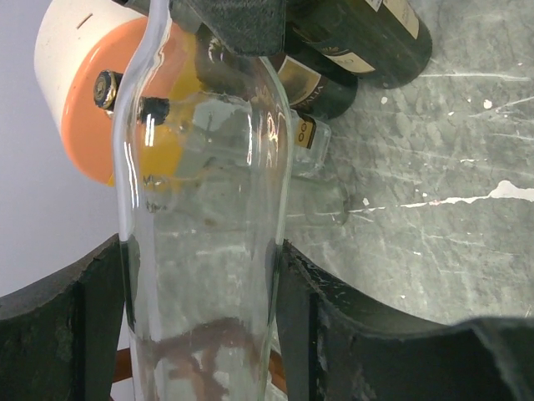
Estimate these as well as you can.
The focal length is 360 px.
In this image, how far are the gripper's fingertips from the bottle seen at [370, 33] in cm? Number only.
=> 23.9
